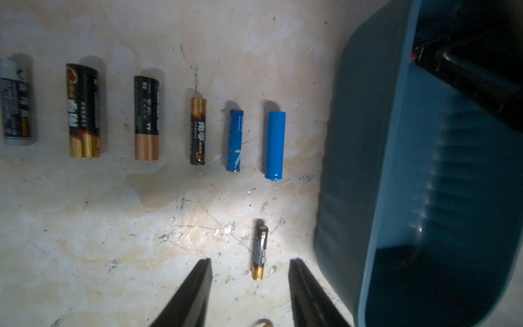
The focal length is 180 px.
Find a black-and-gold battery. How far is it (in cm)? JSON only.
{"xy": [82, 75], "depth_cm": 10.1}
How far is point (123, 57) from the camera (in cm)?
11.5
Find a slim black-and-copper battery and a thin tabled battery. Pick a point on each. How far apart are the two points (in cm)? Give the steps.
Slim black-and-copper battery: at (262, 230), depth ≈ 15.0 cm
Thin tabled battery: at (146, 84), depth ≈ 10.9 cm
Gap in the image plane ≈ 11.9 cm
Depth gap = 15.0 − 10.9 = 4.1 cm
Straight-line distance = √(gap in the image plane² + depth gap²) = √(11.9² + 4.1²) = 12.6 cm
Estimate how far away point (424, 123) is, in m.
0.19
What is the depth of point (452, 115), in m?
0.19
